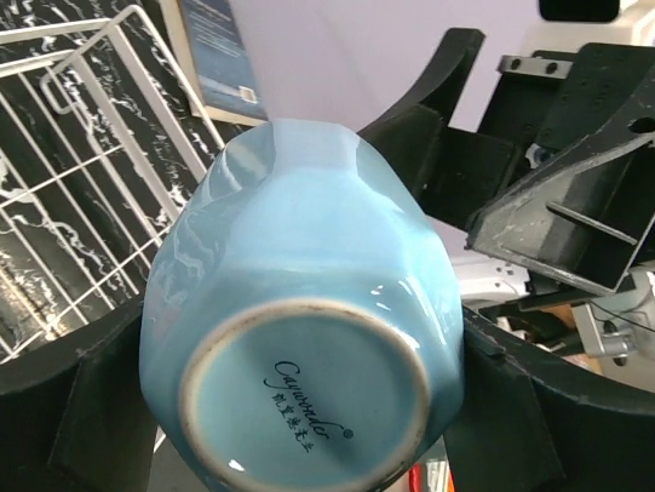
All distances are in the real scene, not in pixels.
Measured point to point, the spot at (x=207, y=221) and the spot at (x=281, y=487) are 0.056 meters apart.
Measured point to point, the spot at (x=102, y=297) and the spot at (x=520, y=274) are 0.438 meters apart.
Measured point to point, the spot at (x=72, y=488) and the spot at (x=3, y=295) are 0.332 meters apart.
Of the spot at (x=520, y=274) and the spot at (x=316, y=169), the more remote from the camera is the spot at (x=520, y=274).
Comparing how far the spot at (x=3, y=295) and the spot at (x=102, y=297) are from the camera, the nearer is the spot at (x=3, y=295).
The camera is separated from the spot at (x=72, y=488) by 0.075 meters.
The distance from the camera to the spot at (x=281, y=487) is 0.095 meters.
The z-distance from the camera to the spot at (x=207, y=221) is 0.097 meters.
